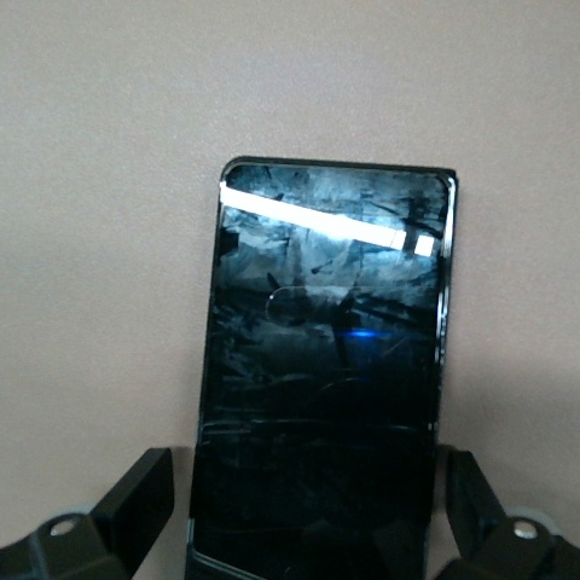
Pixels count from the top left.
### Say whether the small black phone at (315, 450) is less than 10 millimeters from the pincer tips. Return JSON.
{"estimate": false}

